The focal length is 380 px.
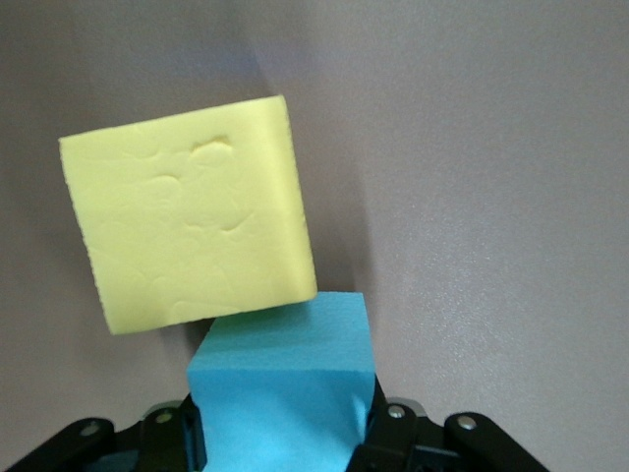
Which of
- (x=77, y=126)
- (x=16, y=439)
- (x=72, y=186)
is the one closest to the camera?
(x=72, y=186)

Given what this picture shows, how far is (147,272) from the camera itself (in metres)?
0.106

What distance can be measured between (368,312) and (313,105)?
0.093 m

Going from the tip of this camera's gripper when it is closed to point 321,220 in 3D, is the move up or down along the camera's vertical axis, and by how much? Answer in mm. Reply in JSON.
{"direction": "up", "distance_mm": 67}

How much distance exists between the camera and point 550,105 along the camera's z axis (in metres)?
0.153

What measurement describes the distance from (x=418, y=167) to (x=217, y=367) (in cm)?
10.9

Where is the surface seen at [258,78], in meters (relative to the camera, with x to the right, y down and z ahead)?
(-0.024, -0.065, 0.154)

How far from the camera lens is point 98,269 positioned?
0.106m

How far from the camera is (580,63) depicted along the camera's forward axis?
0.489 feet

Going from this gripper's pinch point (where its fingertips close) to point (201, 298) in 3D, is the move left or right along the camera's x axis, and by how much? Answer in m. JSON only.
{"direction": "left", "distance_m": 0.022}

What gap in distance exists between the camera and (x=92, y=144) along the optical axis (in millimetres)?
101

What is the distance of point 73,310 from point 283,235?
13.4 cm

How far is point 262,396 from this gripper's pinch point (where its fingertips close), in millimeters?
46

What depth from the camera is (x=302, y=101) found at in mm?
155

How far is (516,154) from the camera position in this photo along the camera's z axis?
15.7cm

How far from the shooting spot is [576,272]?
166mm

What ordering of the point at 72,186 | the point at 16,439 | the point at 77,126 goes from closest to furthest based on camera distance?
the point at 72,186 → the point at 77,126 → the point at 16,439

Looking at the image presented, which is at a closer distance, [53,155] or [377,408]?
[377,408]

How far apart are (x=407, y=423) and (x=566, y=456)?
0.135 m

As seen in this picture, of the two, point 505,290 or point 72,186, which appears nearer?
point 72,186

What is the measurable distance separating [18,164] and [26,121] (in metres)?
0.019

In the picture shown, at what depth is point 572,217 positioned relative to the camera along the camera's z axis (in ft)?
0.530

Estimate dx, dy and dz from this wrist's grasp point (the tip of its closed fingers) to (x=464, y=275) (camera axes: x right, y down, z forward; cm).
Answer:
(7.6, -4.3, 0.5)

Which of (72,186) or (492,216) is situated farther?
(492,216)

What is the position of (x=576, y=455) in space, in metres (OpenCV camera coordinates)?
(0.127, 0.107, 0.185)

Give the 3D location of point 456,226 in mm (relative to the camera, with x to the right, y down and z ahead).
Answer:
(60, -5, 164)

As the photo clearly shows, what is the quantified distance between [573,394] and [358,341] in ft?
0.407
